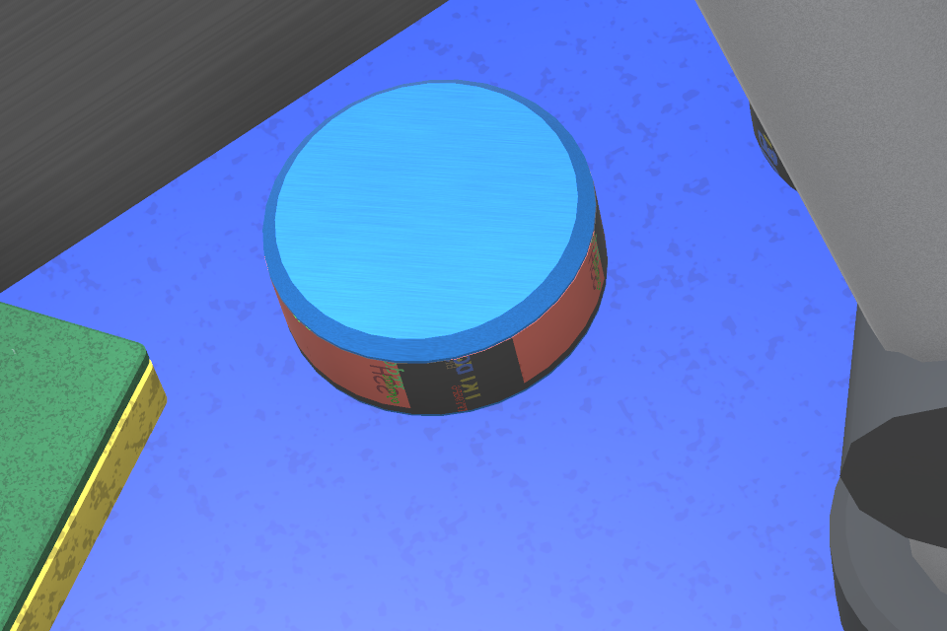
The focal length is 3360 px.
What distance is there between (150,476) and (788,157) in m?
0.28

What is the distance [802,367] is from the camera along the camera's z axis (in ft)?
2.76

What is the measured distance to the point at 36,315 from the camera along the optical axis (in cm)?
85.2

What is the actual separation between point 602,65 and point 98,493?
18.1 cm

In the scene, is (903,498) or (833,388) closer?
(903,498)

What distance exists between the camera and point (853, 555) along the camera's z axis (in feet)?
2.54

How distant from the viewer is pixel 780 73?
1.950 feet

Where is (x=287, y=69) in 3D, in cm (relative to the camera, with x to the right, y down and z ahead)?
(-5.0, -6.6, 89.8)

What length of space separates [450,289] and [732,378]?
76 mm

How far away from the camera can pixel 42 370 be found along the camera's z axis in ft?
2.77

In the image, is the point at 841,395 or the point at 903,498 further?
the point at 841,395

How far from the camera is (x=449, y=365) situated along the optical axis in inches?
32.48

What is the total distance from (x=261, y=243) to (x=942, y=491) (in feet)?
0.83

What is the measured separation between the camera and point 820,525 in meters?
0.82

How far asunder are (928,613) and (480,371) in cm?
13.3

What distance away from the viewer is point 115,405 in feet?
2.74

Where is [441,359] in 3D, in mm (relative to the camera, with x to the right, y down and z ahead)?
(-8, 11, 823)

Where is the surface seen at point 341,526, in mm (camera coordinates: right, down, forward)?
(-33, 53, 837)

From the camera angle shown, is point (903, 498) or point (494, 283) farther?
point (494, 283)

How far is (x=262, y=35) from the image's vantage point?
0.88m

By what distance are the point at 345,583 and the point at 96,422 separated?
0.07 m
